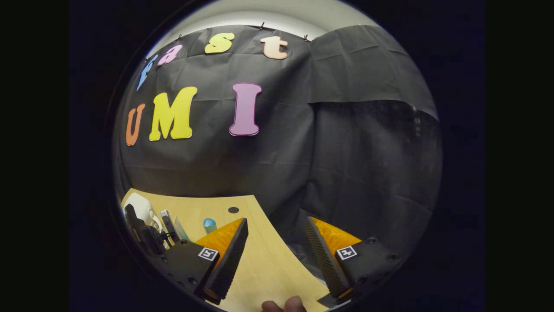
estimated depth of point (x=265, y=206):
0.90 m
point (x=155, y=183) vs point (x=359, y=247) closest:
Point (x=359, y=247)
point (x=175, y=149) range from camera:
0.62 m
distance from camera to point (x=170, y=98):
0.52 m
